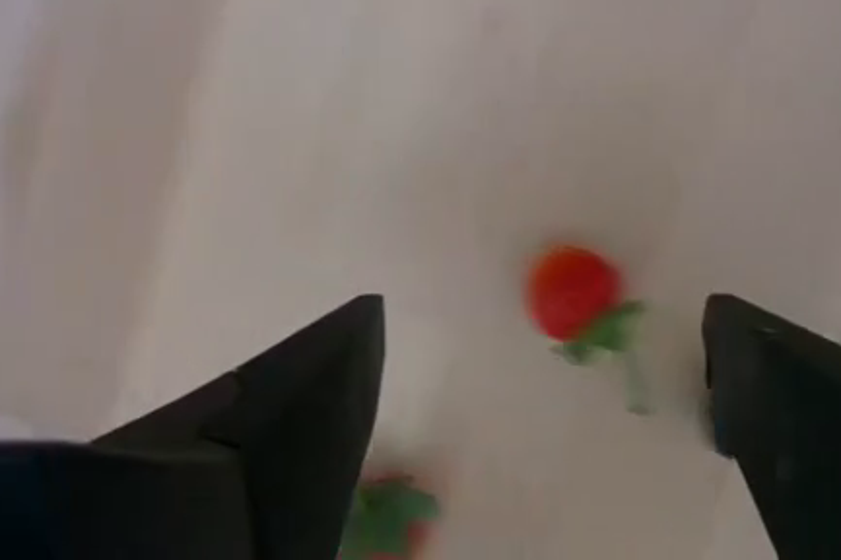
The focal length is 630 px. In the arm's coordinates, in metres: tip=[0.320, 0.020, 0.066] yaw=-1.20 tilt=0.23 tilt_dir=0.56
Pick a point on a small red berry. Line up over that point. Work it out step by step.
Small red berry: at (573, 288)
Going straight down, the gripper lands at: (519, 252)
Gap right in the image ≈ 0.015 m
Gap up in the image ≈ -0.008 m
Image right, in the arm's axes = (cos(yaw), sin(yaw)) = (cos(-1.20), sin(-1.20)) = (0.362, -0.932)
Image up, in the arm's axes = (-sin(yaw), cos(yaw)) = (0.932, 0.362)
Move = gap right × image right + gap up × image up = 0.015 × (0.362, -0.932) + (-0.008) × (0.932, 0.362) = (-0.002, -0.017) m
Target = tip + move = (0.320, 0.020) + (-0.002, -0.017) = (0.318, 0.003) m
Distance to move = √((-0.002)² + (-0.017)²) = 0.017 m
Lined up already (within 0.02 m)? 0.017 < 0.02, so yes
